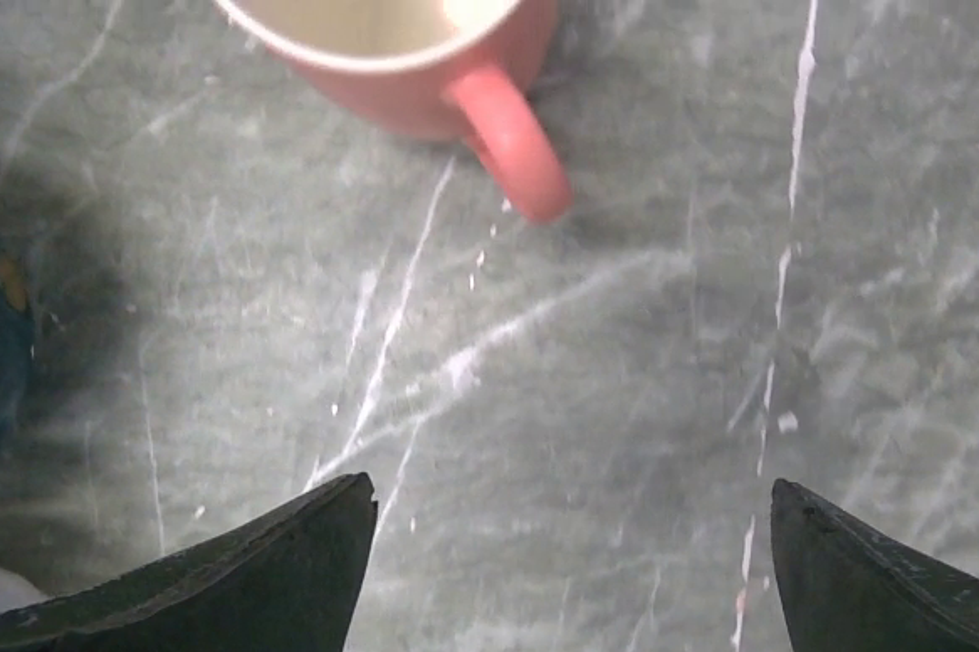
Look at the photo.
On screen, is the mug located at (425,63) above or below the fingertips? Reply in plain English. The mug located at (425,63) appears above the fingertips in the picture.
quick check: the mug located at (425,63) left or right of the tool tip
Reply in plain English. Pretty sure it's left.
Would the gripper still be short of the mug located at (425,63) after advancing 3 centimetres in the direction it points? Yep.
